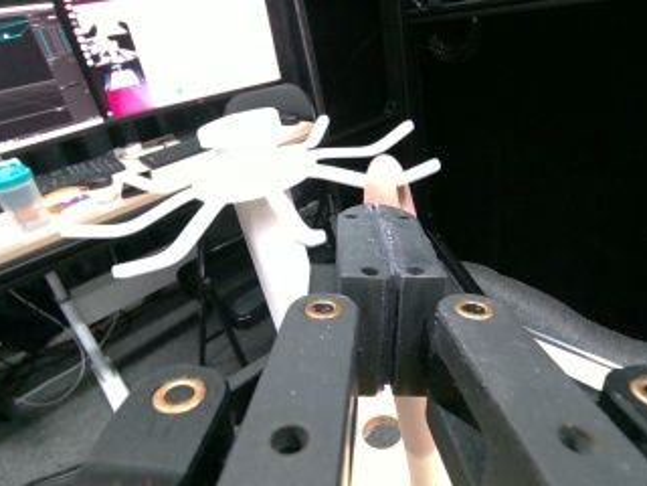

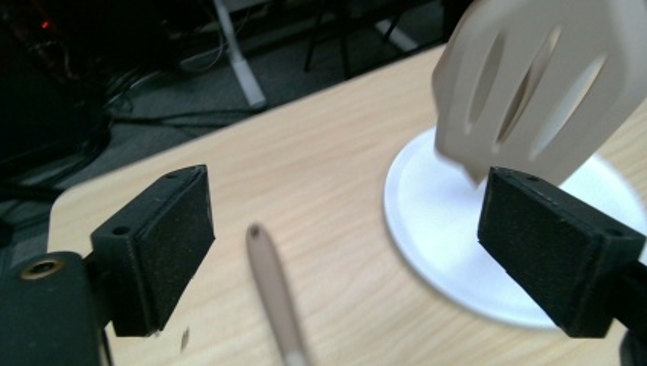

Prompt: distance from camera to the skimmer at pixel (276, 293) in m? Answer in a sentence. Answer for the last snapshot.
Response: It's roughly 0.26m from the lens.

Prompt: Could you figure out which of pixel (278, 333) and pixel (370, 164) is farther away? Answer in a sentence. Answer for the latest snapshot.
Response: Pixel (370, 164) is farther.

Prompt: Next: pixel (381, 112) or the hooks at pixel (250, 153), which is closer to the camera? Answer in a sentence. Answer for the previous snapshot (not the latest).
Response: The hooks at pixel (250, 153) are closer to the camera.

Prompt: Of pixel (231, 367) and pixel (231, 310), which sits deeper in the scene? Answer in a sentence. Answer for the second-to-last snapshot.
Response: Pixel (231, 367) is farther.

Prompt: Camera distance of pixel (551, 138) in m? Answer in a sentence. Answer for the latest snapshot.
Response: It's 0.16m away.

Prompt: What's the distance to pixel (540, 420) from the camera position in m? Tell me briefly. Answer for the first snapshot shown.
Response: Somewhere near 0.05m.

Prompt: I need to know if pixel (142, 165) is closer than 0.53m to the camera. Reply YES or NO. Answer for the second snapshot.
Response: YES.

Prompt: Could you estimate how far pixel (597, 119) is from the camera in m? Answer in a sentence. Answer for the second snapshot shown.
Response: It's roughly 0.14m from the lens.

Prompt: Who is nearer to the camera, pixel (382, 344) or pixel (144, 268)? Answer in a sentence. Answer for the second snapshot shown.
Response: The closer one is pixel (144, 268).

